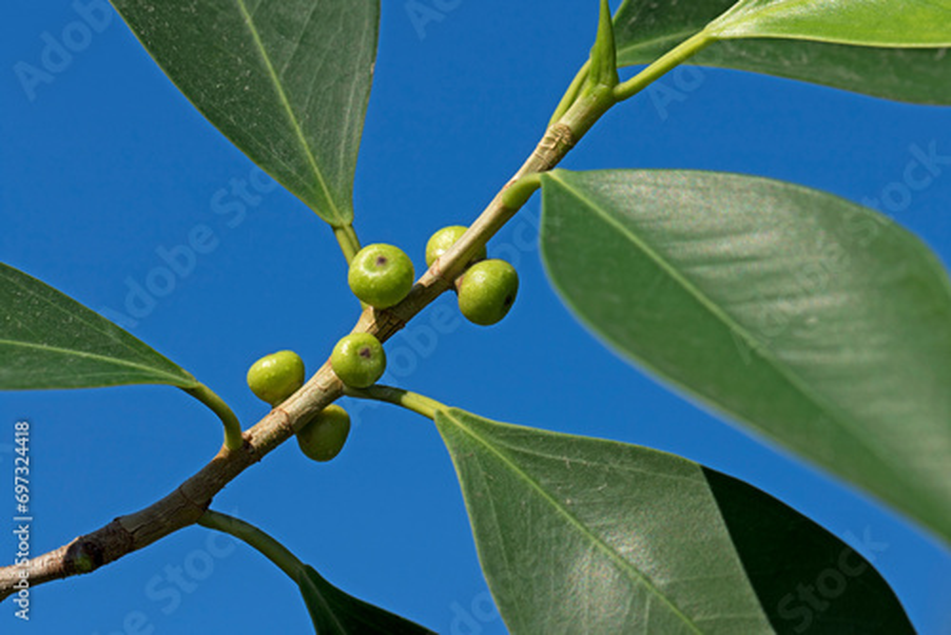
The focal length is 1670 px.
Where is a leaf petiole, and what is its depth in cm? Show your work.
Pixel: (398, 398)
Opposite edges: (345, 388), (446, 407)
Size in the image = sqrt((446 - 345)^2 + (407 - 388)^2) = 103 px
Real size: about 1.5 cm
Depth = focal length * real size / size in the image = 1670 * 1.5 / 103 = 24.3 cm
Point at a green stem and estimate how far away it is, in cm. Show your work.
Pixel: (253, 540)
Opposite edges: (206, 512), (303, 567)
Size in the image = sqrt((303 - 206)^2 + (567 - 512)^2) = 112 px
Real size: about 1.6 cm
Depth = focal length * real size / size in the image = 1670 * 1.6 / 112 = 23.9 cm
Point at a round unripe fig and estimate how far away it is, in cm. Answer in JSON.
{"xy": [487, 291], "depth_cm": 23.0}
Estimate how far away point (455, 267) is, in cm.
23.5
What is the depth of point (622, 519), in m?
0.23
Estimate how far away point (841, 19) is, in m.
0.23
